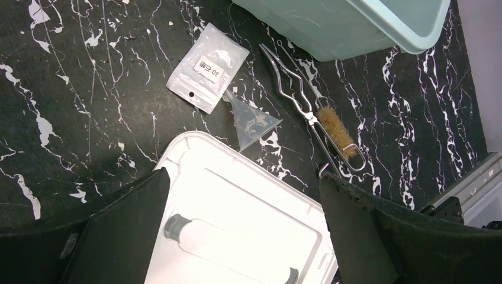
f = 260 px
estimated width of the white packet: 2.3 in
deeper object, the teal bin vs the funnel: the funnel
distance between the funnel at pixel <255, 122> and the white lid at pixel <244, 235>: 5.6 in
